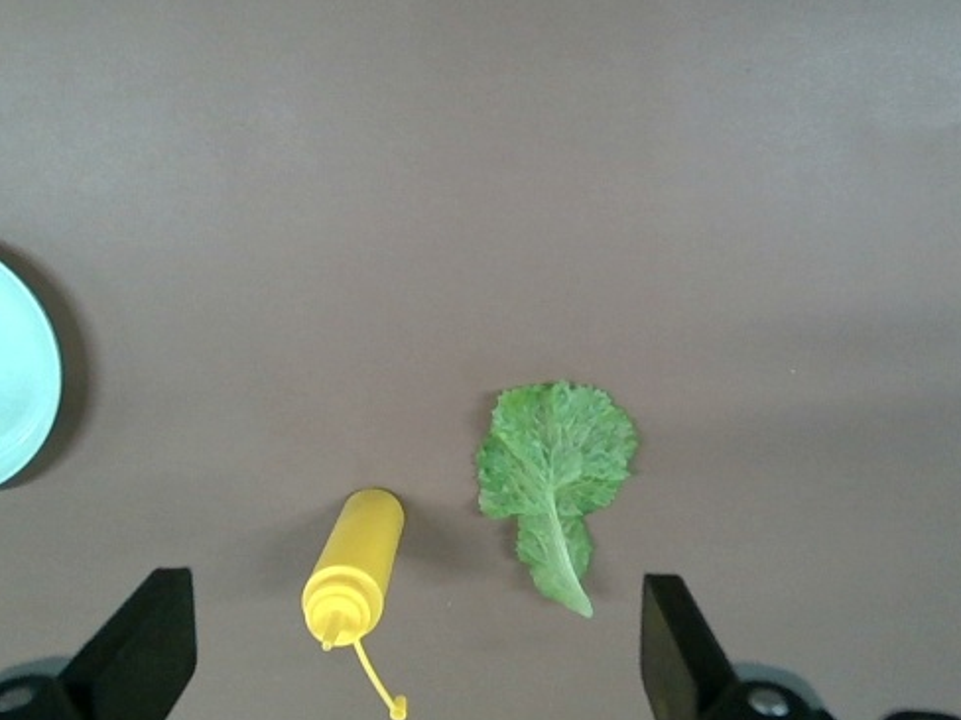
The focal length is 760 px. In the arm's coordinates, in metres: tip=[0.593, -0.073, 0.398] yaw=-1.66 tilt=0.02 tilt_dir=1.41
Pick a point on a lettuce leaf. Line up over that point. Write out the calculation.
Lettuce leaf: pixel (556, 453)
Spot straight below the gripper: (463, 333)
Gap right in the picture ≈ 0.065 m
Gap up in the picture ≈ -0.087 m
Picture right, in the arm's axes = (cos(yaw), sin(yaw)) = (cos(-1.66), sin(-1.66)) = (-0.089, -0.996)
Picture up, in the arm's axes = (-sin(yaw), cos(yaw)) = (0.996, -0.089)
Move = gap right * picture right + gap up * picture up = 0.065 * (-0.089, -0.996) + (-0.087) * (0.996, -0.089) = (-0.092, -0.057) m
New position = tip + move = (0.593, -0.073) + (-0.092, -0.057) = (0.501, -0.130) m
Length of the move = sqrt((-0.092)^2 + (-0.057)^2) = 0.108 m
Already lined up (within 0.02 m)? 0.108 >= 0.02, so no
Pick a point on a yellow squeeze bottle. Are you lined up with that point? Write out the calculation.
Yellow squeeze bottle: pixel (345, 591)
Spot straight below the gripper: (463, 333)
Gap right in the picture ≈ -0.067 m
Gap up in the picture ≈ -0.127 m
Picture right, in the arm's axes = (cos(yaw), sin(yaw)) = (cos(-1.66), sin(-1.66)) = (-0.089, -0.996)
Picture up, in the arm's axes = (-sin(yaw), cos(yaw)) = (0.996, -0.089)
Move = gap right * picture right + gap up * picture up = -0.067 * (-0.089, -0.996) + (-0.127) * (0.996, -0.089) = (-0.121, 0.078) m
New position = tip + move = (0.593, -0.073) + (-0.121, 0.078) = (0.472, 0.005) m
Length of the move = sqrt((-0.121)^2 + 0.078^2) = 0.144 m
Lined up (within 0.02 m)? 0.144 >= 0.02, so no
